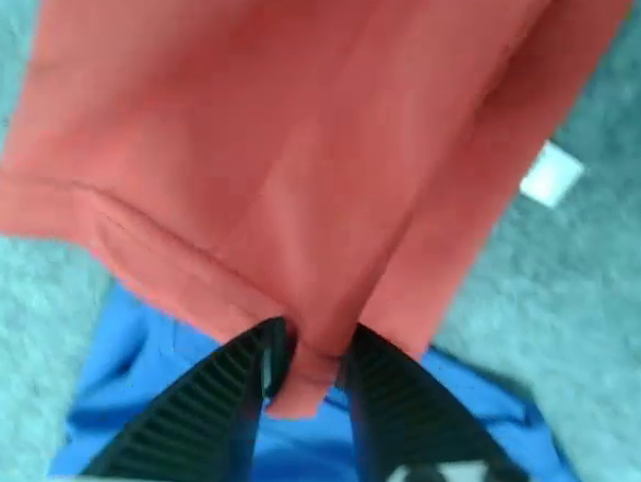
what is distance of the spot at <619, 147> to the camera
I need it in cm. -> about 14.1 cm
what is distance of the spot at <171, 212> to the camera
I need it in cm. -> about 15.1 cm
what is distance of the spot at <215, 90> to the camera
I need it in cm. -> about 14.3 cm
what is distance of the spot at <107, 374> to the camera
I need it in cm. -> about 17.4 cm
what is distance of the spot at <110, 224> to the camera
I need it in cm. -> about 16.2 cm
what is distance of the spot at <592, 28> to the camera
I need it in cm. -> about 13.0 cm
